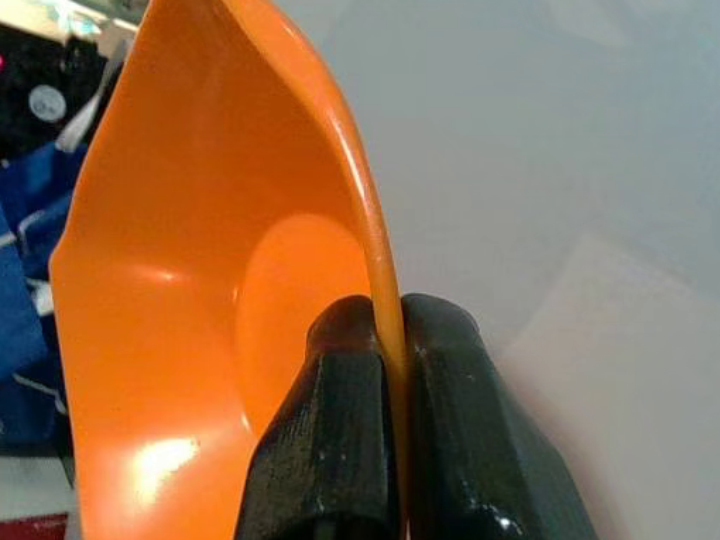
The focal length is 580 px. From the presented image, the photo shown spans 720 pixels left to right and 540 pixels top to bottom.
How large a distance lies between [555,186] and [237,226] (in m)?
0.105

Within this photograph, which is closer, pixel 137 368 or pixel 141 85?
pixel 141 85

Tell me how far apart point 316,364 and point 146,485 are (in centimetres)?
17.8

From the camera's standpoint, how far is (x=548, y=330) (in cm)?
18.5

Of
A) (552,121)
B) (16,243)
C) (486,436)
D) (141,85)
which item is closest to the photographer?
(486,436)

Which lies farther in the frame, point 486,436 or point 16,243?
point 16,243

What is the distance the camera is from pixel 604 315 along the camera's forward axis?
171 mm

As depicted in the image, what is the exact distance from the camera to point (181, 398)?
21.8 cm

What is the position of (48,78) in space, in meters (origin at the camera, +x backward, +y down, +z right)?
(-0.793, -0.273, -0.443)

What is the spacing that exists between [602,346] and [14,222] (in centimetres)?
68.0

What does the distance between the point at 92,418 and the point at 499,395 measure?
20.3 cm

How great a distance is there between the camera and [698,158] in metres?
0.155

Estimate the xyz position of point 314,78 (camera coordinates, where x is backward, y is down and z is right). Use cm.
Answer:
(-8.2, -2.8, -0.7)

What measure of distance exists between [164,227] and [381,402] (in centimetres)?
16.2

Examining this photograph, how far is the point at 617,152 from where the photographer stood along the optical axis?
17.3 centimetres

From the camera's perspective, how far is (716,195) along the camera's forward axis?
150mm

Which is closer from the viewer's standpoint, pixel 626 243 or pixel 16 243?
pixel 626 243

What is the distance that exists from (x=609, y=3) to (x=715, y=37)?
3.7cm

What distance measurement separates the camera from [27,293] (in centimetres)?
63.1

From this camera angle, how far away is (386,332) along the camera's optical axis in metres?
0.075

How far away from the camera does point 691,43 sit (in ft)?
0.526

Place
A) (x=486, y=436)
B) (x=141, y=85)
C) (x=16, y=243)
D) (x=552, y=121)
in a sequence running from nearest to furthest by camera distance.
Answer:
(x=486, y=436) < (x=141, y=85) < (x=552, y=121) < (x=16, y=243)

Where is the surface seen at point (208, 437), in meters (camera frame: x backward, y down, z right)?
(-0.212, 0.063, -0.057)
